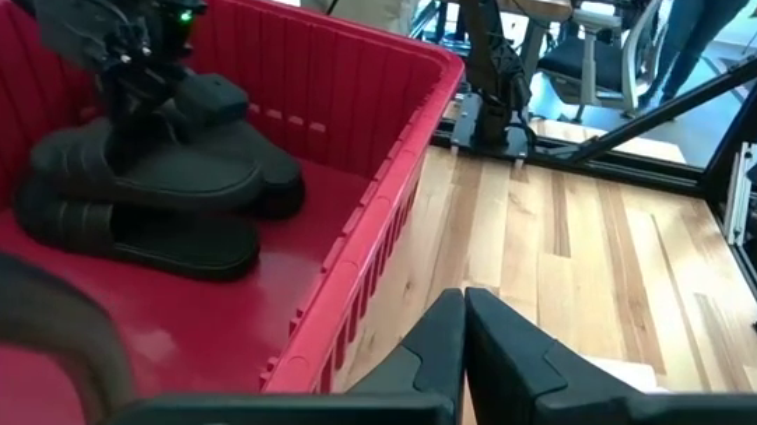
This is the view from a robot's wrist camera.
How far is the black slide located at (196,246) in front of your fingers, counting only the direction they point? 33.3cm
For the black slide located at (196,246), what's the left/right correction for the gripper? Left by 24.7cm
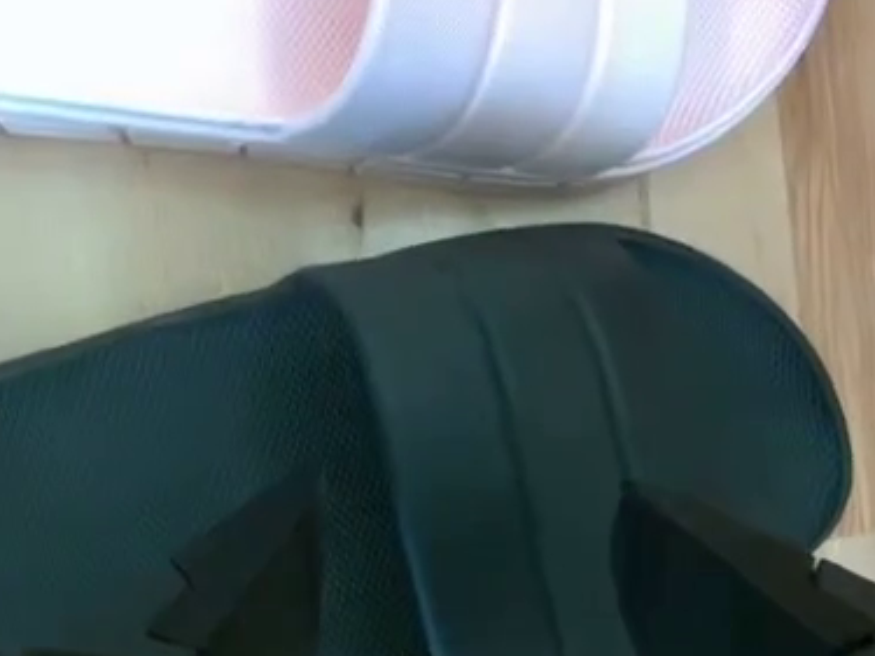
How far is the black slide located at (484,372) in front of your fingers, counting only the direction they point? 2.6cm
For the black slide located at (484,372), what's the left/right correction for the gripper? Right by 0.5cm
